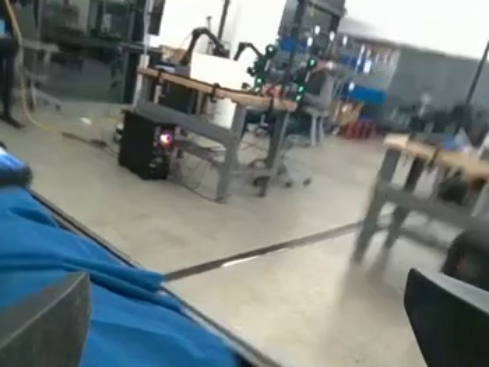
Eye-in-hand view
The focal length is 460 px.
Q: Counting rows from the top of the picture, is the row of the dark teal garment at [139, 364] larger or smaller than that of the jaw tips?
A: Larger.
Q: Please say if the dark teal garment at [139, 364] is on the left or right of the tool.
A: Left.
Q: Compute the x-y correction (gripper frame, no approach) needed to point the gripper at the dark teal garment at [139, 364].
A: 6.0 cm to the left / 12.7 cm down.
